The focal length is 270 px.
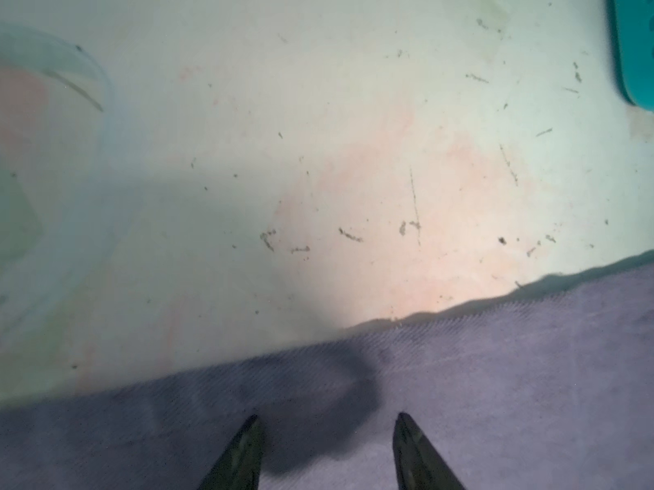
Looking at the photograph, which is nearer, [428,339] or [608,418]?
[428,339]

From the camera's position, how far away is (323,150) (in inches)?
4.05

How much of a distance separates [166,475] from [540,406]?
154mm

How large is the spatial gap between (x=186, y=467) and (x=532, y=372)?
0.14 meters

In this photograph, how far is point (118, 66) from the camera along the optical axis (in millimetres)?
89

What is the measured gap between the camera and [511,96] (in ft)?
0.41

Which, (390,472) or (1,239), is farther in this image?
(390,472)

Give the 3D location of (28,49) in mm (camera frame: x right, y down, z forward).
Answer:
(-86, -53, 84)

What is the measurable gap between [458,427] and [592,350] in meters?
0.08

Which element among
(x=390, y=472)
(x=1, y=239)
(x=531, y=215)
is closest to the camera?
(x=1, y=239)

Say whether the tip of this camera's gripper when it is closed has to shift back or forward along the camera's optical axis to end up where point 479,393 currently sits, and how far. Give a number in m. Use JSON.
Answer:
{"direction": "forward", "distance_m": 0.023}

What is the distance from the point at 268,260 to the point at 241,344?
0.093 ft

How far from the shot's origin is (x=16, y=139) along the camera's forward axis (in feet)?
0.27

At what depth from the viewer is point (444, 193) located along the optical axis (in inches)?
4.48

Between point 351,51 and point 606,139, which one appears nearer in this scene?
point 351,51

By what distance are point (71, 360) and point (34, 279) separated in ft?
0.08

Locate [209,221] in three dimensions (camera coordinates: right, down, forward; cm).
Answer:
(-4.0, -0.7, 9.3)

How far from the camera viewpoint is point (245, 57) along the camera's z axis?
98mm

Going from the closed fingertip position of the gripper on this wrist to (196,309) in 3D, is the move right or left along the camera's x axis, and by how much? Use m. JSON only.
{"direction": "left", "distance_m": 0.042}

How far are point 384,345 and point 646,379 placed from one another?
14.7cm

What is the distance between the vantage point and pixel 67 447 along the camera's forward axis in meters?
0.08

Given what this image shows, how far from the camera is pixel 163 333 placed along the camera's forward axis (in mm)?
87

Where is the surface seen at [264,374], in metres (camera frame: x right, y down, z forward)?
(-0.022, 0.043, 0.094)

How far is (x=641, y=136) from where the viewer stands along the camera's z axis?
0.14 metres

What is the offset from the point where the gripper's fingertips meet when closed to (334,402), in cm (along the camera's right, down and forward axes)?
(0.3, -0.3, 0.8)

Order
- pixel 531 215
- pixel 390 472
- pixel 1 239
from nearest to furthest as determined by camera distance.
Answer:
pixel 1 239, pixel 390 472, pixel 531 215

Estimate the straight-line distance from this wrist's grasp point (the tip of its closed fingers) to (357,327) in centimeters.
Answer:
3.3
